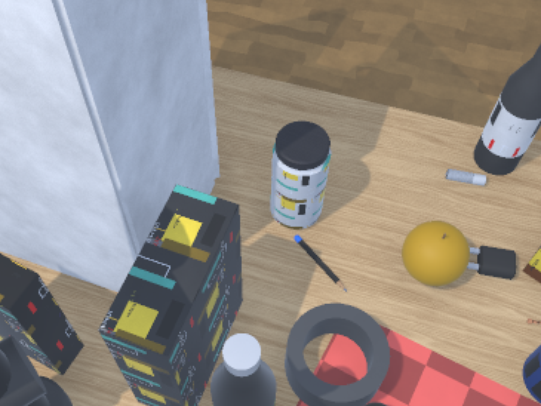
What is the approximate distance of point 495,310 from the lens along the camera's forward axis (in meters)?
0.778

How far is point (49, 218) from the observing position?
2.181 feet

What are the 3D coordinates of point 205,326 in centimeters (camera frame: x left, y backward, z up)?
(6.3, -61.6, -11.9)

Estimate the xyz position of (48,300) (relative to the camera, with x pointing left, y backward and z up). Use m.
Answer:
(0.215, -0.619, -0.094)

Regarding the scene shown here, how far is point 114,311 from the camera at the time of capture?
53.4cm

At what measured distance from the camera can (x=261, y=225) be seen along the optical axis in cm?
83.3

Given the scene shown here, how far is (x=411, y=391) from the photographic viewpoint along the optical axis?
28.40 inches

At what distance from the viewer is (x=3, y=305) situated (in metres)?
0.564

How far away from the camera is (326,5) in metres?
2.136

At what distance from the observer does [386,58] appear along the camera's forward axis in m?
2.012

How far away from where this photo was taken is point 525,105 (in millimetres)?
771
